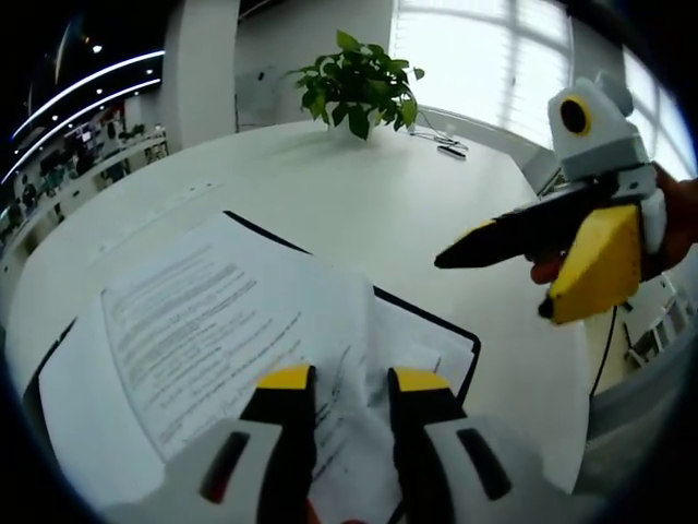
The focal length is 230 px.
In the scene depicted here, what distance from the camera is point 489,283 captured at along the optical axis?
0.663 ft

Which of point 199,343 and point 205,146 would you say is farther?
point 205,146

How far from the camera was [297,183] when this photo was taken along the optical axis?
34.6 cm

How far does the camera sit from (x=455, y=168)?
1.741ft

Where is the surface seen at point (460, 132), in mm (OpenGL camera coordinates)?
(989, 1176, -1681)

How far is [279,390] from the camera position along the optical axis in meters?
0.081

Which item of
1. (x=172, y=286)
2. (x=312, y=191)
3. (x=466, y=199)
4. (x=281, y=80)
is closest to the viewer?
(x=172, y=286)

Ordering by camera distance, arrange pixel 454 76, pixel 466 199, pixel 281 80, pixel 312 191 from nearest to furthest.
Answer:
pixel 312 191 → pixel 466 199 → pixel 454 76 → pixel 281 80

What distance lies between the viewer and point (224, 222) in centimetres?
23.8

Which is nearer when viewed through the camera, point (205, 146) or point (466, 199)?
point (466, 199)

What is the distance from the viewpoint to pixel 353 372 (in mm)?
118

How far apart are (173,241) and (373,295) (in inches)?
8.83

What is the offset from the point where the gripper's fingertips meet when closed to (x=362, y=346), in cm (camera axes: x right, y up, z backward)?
(0.3, 0.8, -1.6)

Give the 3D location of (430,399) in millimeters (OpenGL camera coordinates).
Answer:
(31, -54, -76)

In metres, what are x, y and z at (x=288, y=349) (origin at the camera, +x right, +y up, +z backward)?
(-0.038, -0.053, -0.128)

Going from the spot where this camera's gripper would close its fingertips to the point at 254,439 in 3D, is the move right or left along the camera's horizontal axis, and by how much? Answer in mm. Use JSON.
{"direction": "left", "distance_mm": 32}

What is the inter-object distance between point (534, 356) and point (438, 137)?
1.201 meters

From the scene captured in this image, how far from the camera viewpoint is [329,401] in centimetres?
10.5

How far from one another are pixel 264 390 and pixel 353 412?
49mm

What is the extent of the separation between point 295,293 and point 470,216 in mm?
283

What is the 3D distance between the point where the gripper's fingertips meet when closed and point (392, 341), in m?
0.031

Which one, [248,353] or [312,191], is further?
[312,191]

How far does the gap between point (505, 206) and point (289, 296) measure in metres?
0.427

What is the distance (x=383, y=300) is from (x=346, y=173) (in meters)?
0.303

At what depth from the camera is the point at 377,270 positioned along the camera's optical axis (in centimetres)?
20.5

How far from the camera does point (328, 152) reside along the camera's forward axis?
0.523 metres

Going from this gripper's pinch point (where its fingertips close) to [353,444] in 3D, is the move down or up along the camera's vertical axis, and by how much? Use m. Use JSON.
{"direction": "down", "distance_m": 0.031}
